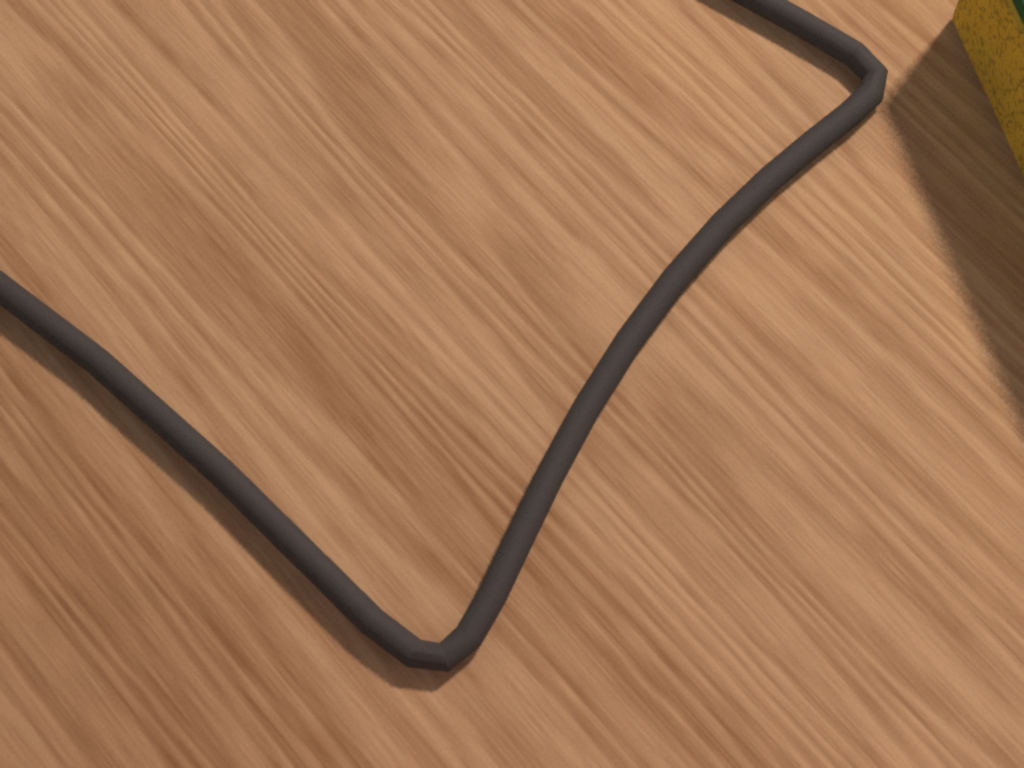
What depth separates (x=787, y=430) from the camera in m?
0.42

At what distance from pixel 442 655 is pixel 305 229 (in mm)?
105

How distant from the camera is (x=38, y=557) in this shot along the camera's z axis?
15.85 inches

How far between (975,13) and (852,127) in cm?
3.8

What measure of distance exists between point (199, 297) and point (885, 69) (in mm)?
165

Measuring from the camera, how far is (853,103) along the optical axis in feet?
1.45

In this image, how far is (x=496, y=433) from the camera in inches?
16.34

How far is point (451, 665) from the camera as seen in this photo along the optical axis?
0.39 metres

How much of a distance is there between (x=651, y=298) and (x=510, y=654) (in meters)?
0.08

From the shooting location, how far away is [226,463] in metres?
0.41

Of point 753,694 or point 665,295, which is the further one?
point 665,295

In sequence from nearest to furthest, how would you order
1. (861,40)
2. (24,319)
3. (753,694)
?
(753,694), (24,319), (861,40)

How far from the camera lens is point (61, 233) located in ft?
1.42

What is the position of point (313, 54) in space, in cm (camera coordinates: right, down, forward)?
(-4.6, -7.7, 45.4)

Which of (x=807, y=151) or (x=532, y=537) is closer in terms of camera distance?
(x=532, y=537)

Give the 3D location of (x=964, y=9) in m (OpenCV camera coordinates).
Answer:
(0.105, -0.087, 0.449)

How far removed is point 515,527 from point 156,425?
79 mm

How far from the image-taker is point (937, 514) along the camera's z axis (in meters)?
0.41

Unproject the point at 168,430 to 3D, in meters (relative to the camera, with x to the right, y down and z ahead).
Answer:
(-0.072, 0.010, 0.408)

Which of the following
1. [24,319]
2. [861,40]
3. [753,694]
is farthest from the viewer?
[861,40]

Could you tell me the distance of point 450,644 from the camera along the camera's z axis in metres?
0.39

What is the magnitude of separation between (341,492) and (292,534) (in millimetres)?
16

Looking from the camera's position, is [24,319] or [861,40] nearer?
[24,319]
